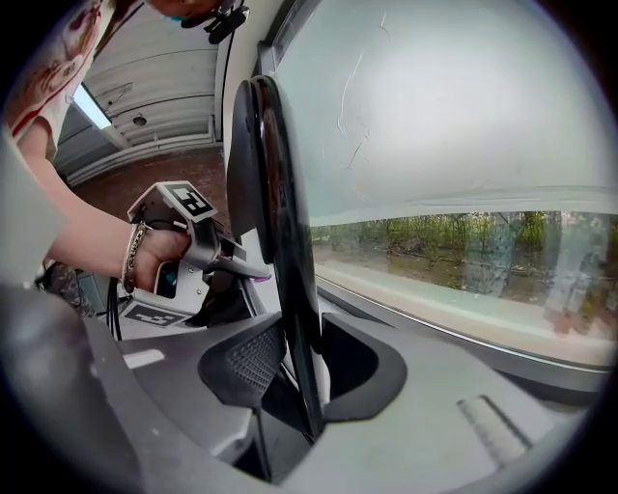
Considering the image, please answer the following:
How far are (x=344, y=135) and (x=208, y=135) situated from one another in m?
2.610

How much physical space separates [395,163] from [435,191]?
0.136m

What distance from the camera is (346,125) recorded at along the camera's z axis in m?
0.436

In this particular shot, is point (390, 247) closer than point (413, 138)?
No

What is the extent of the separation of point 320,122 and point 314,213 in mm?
447

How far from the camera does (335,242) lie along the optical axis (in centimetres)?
68.7

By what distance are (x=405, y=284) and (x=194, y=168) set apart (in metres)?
3.214

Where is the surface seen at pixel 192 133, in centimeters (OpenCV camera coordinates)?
(-211.4, -203.1, 187.0)

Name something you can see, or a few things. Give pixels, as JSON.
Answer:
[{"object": "big curved panel", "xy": [266, 193]}]

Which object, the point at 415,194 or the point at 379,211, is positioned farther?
the point at 379,211

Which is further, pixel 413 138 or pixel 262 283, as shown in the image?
pixel 262 283

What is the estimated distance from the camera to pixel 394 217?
1.297ft

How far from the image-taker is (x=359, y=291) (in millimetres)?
586

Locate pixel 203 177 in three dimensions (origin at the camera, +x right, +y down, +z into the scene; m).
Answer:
(-1.869, -1.199, 2.150)

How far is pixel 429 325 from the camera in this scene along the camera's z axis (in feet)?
1.029

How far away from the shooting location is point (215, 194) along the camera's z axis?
2307mm

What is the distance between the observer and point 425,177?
0.937 feet

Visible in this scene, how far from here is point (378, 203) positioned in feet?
1.412
